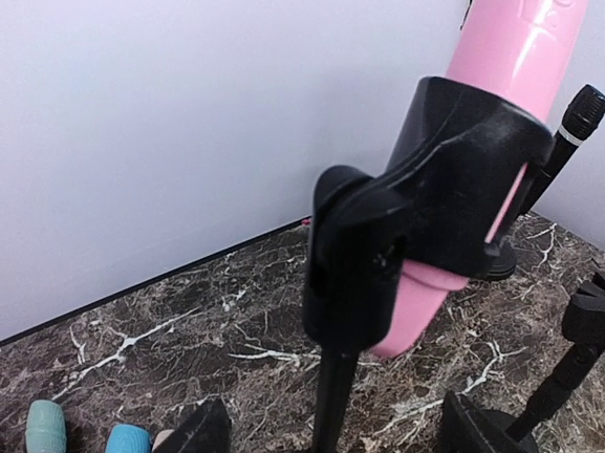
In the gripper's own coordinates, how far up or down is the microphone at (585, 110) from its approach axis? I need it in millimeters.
You'd move 77 mm up.
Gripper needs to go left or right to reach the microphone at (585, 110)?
Right, I think.
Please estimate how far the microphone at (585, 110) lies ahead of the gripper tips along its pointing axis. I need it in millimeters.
Close to 292 mm.
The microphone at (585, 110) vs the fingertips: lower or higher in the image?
In the image, the microphone at (585, 110) appears higher than the fingertips.
